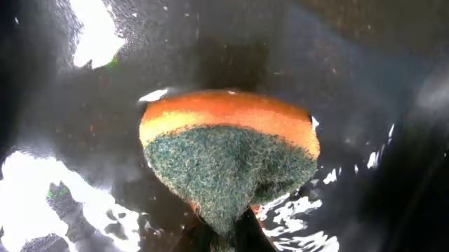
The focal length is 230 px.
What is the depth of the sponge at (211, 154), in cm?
7.8
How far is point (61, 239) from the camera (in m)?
0.093
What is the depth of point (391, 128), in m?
0.092
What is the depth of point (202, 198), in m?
0.075
